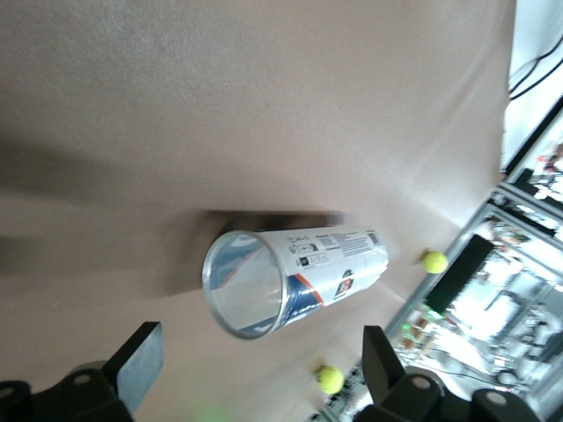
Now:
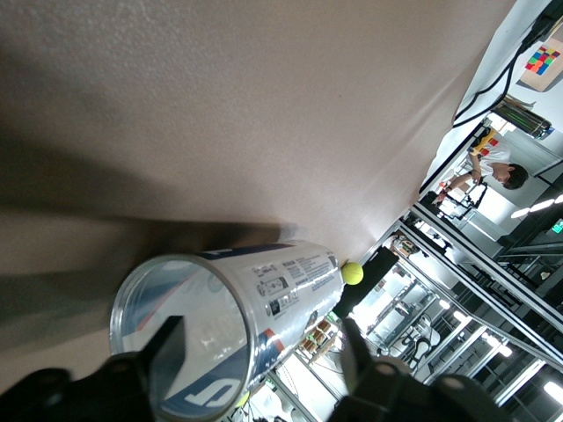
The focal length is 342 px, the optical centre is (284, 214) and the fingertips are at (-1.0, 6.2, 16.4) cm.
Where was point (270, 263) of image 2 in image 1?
[304, 235]
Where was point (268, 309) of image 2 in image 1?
[298, 262]
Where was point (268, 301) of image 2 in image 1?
[298, 257]
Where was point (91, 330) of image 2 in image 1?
[193, 286]
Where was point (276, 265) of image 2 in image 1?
[309, 236]
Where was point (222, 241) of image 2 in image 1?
[275, 224]
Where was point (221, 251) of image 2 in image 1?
[270, 229]
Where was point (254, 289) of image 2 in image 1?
[287, 249]
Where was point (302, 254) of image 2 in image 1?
[338, 231]
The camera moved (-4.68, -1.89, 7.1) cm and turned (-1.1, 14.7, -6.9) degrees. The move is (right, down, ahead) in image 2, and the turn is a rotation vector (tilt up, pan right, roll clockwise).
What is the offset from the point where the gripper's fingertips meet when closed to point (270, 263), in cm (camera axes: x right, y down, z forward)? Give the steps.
Same point in image 1: (304, 235)
Lens distortion: small
Without the rotation = (304, 235) rotated by (1.1, -14.7, 6.9) degrees = (213, 226)
Shift in x = 213 - 270 = -57 px
Pixels from centre = 213 - 284 = -71 px
Depth = (focal length * move right - pixels from centre * move ahead) / shift = (342 * (-4.68) - (-71) * 7.1) / (-57) = (-1600.56 - (-504.1)) / (-57) = -1096.46 / (-57) = 19.2 cm
Right of the camera = (x - centre x) * depth / focal length = (270 - 284) * 19.2 / 342 = -0.8 cm
Down from the camera = (y - centre y) * depth / focal length = (263 - 214) * 19.2 / 342 = 2.8 cm
From the fingertips = (right, down, depth) - fingertips = (-0.8, 2.8, 19.2) - (-1.0, 6.2, 16.4) = (0.2, -3.4, 2.8) cm
Would the fingertips close on that exact spot? no
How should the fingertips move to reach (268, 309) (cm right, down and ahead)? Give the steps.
Same point in image 1: (298, 262)
Lens distortion: small
Without the rotation = (298, 262) rotated by (1.1, -14.7, 6.9) degrees = (204, 252)
Shift in x = 204 - 268 = -64 px
Pixels from centre = 204 - 284 = -80 px
Depth = (focal length * move right - pixels from centre * move ahead) / shift = (342 * (-4.68) - (-80) * 7.1) / (-64) = (-1600.56 - (-568)) / (-64) = -1032.56 / (-64) = 16.1 cm
Right of the camera = (x - centre x) * depth / focal length = (268 - 284) * 16.1 / 342 = -0.8 cm
Down from the camera = (y - centre y) * depth / focal length = (309 - 214) * 16.1 / 342 = 4.5 cm
From the fingertips = (right, down, depth) - fingertips = (-0.8, 4.5, 16.1) - (-1.0, 6.2, 16.4) = (0.2, -1.7, -0.3) cm
Would the fingertips close on that exact spot? maybe
